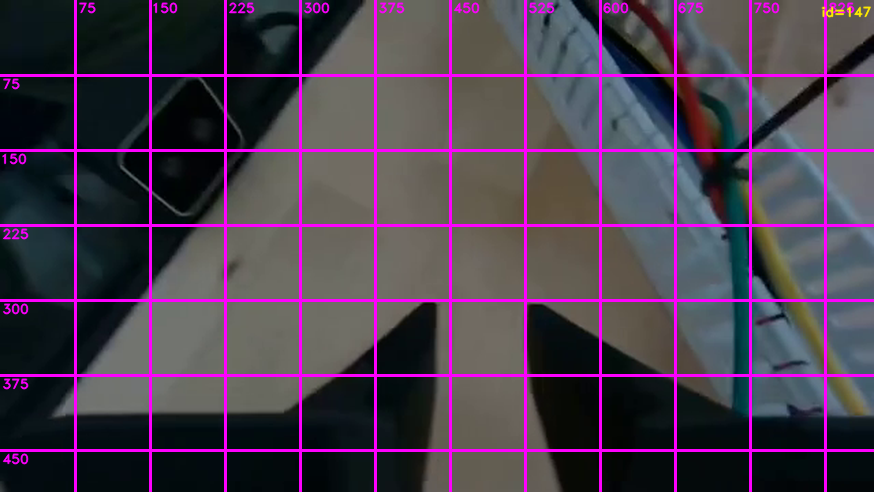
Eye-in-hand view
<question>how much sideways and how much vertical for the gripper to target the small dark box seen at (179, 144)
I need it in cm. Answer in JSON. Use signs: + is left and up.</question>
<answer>{"left_cm": 10.5, "up_cm": 3.4}</answer>
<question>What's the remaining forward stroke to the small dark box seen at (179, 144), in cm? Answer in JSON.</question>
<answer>{"estimate_cm": 6.7}</answer>
